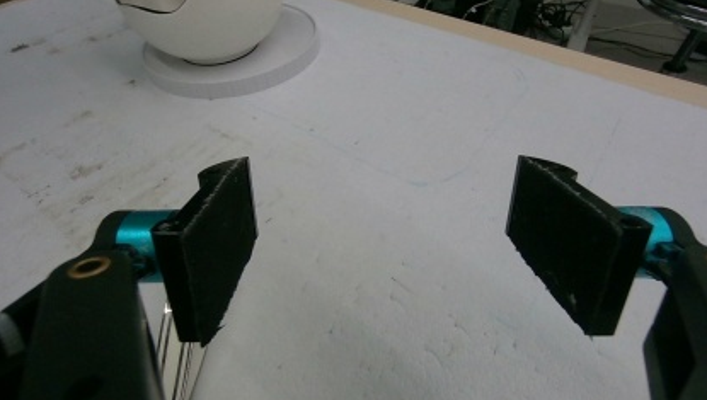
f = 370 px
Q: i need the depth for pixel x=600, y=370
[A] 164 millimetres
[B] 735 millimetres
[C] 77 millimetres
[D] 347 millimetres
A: [A]
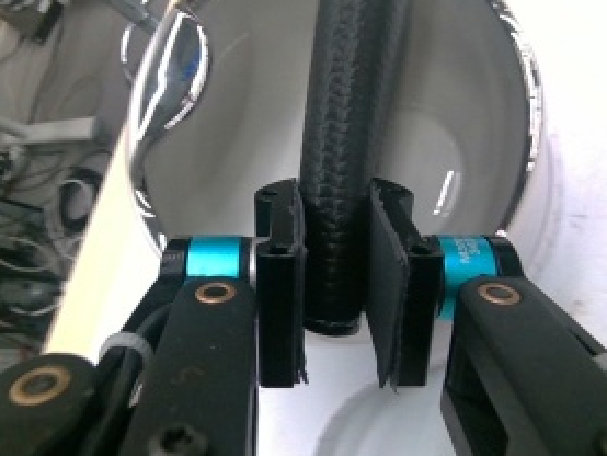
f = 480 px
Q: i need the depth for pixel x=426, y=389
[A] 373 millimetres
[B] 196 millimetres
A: [B]
